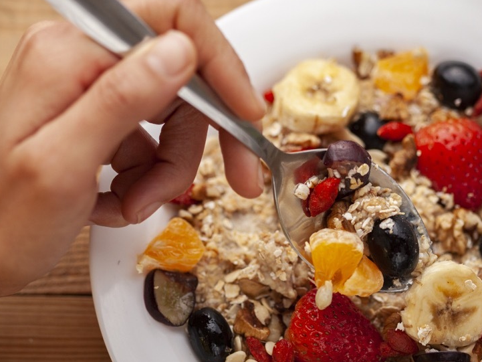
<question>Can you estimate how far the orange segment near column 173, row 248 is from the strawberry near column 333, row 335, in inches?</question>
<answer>Roughly 2.7 inches.</answer>
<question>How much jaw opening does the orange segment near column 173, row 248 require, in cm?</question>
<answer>Roughly 1.8 centimetres.</answer>
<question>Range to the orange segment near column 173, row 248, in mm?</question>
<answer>Its depth is about 391 millimetres.</answer>
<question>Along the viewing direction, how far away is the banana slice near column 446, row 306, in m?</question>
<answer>That's 0.371 metres.</answer>
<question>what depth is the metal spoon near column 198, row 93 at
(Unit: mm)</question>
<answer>336 millimetres, roughly.</answer>
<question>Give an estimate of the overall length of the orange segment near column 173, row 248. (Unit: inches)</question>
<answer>Looks like 1.1 inches.</answer>
